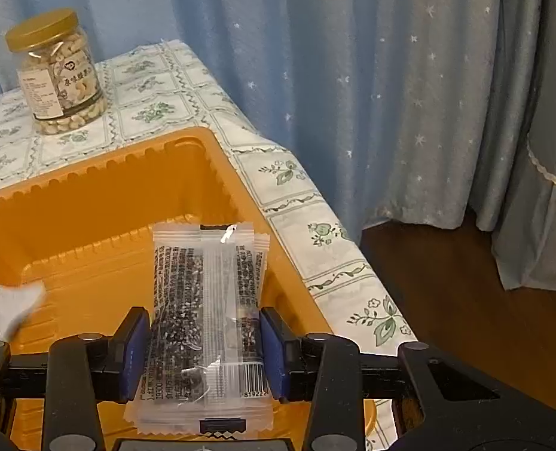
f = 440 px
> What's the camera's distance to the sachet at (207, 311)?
139mm
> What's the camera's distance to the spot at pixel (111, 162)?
330mm
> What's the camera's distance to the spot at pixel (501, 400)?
69mm
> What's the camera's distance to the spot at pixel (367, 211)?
1366mm
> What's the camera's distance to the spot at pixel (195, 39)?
796mm
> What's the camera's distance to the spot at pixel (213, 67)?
874mm
